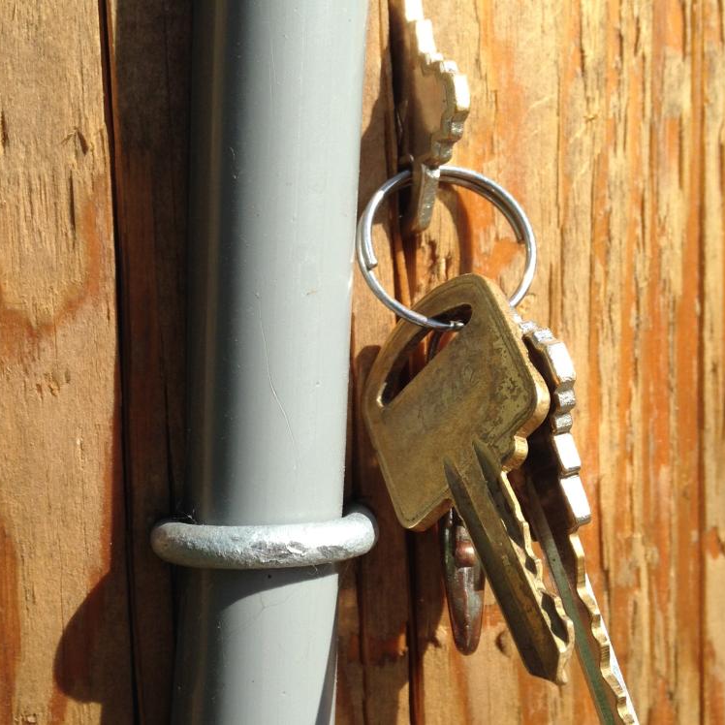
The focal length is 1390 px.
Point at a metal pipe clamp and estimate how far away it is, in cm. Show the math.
Position in the image: (267, 543)
Edges: (152, 549), (377, 537)
Apparent size = sqrt((377 - 152)**2 + (549 - 537)**2) = 225 px
True size ~ 3.0 cm
Distance from the camera = focal length * true size / apparent size = 1390 * 3.0 / 225 = 18.5 cm
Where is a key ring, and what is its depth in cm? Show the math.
Position in the image: (467, 183)
Edges: (359, 257), (527, 218)
Apparent size = sqrt((527 - 359)**2 + (257 - 218)**2) = 172 px
True size ~ 2.5 cm
Distance from the camera = focal length * true size / apparent size = 1390 * 2.5 / 172 = 20.2 cm
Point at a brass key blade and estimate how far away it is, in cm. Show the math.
Position in the image: (511, 562)
Edges: (474, 444), (561, 682)
Apparent size = sqrt((561 - 474)**2 + (682 - 444)**2) = 253 px
True size ~ 3.3 cm
Distance from the camera = focal length * true size / apparent size = 1390 * 3.3 / 253 = 18.1 cm
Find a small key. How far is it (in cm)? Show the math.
Position in the image: (471, 452)
Edges: (427, 295), (532, 673)
Apparent size = sqrt((532 - 427)**2 + (673 - 295)**2) = 392 px
True size ~ 5.2 cm
Distance from the camera = focal length * true size / apparent size = 1390 * 5.2 / 392 = 18.4 cm
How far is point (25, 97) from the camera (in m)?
0.196
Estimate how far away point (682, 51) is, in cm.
21.3
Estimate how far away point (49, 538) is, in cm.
19.8
